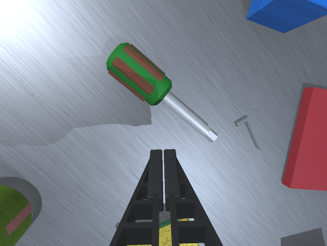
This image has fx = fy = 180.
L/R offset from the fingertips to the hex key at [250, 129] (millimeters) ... right by 84
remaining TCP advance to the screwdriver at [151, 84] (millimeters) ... 31
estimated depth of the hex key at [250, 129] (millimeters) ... 175
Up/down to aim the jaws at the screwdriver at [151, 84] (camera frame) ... up
